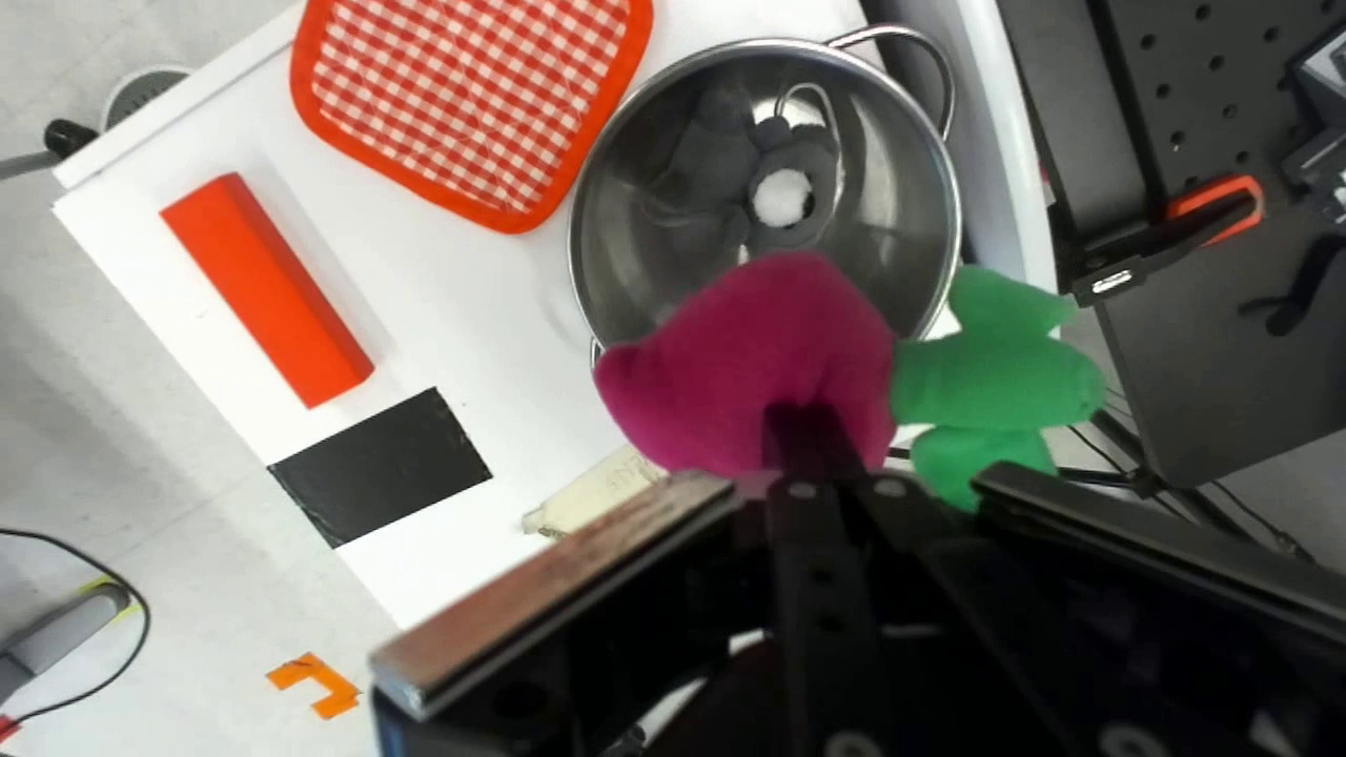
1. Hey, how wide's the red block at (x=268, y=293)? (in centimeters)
3.2 centimeters.
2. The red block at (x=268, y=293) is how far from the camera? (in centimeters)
29.9 centimeters.
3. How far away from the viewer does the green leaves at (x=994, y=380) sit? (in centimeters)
16.4 centimeters.
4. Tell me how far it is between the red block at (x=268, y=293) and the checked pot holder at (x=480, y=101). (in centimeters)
11.1 centimeters.
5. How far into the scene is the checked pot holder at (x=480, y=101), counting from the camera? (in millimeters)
282 millimeters.
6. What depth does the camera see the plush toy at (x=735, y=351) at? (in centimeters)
16.3 centimeters.
